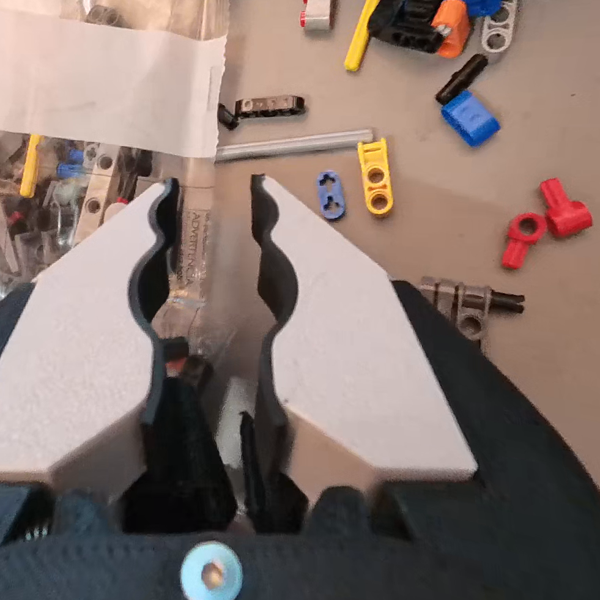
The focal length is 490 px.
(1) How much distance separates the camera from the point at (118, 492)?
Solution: approximately 7.5 centimetres
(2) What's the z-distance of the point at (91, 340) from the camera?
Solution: approximately 7.8 centimetres
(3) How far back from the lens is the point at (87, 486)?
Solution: approximately 6.6 centimetres
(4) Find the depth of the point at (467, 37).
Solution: approximately 15.0 centimetres
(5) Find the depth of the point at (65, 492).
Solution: approximately 6.0 centimetres
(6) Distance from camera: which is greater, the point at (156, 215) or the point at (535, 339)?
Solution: the point at (535, 339)
